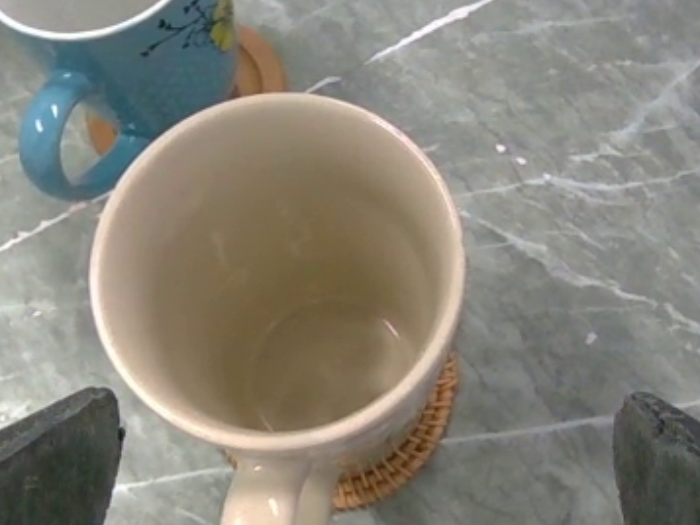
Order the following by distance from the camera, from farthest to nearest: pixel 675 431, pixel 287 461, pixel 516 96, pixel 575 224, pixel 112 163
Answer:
pixel 516 96 > pixel 575 224 > pixel 112 163 > pixel 287 461 > pixel 675 431

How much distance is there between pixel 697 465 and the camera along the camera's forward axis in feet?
0.338

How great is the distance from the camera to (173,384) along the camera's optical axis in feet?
0.731

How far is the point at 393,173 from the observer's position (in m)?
0.230

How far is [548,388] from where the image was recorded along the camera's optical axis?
0.337m

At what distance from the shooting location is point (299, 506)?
0.668ft

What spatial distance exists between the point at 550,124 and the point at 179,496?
0.224m

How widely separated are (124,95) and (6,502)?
220 mm

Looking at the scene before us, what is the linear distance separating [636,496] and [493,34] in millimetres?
305

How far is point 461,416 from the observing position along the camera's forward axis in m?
0.336

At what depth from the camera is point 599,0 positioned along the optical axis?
40.0 centimetres

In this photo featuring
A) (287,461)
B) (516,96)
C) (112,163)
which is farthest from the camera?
(516,96)

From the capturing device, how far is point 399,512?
32.5 centimetres

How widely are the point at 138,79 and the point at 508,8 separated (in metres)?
0.187

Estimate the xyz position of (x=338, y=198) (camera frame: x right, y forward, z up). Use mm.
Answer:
(-3, 258, 19)

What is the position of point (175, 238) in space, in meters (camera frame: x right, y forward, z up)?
(-0.048, 0.238, 0.006)

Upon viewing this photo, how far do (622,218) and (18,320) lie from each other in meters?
0.260

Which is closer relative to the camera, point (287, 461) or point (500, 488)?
point (287, 461)

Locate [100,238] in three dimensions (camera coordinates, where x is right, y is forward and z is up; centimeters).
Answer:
(-6.1, 21.4, 0.6)

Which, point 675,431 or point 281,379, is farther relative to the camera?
point 281,379

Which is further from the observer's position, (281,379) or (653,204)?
(653,204)

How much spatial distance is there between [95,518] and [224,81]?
0.757ft

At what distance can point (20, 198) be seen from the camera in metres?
0.386
